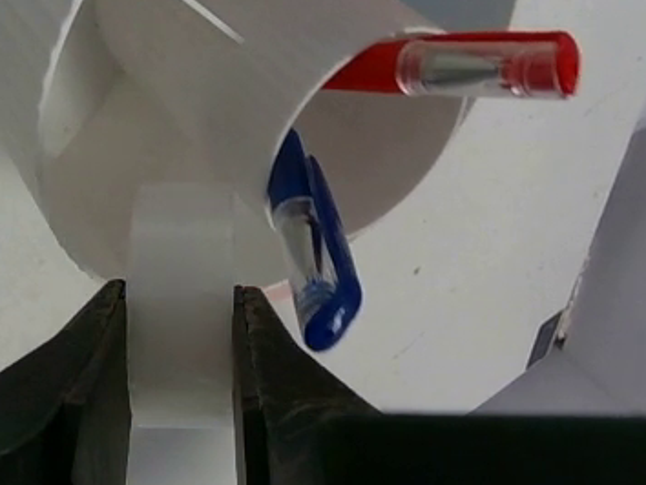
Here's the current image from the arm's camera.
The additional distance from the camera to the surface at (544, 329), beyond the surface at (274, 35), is 26.1 inches.
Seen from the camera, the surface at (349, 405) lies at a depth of 3.3 inches.
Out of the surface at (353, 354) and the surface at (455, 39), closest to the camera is the surface at (455, 39).
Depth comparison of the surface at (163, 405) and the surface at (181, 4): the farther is the surface at (181, 4).
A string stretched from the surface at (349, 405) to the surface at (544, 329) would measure 30.5 inches.
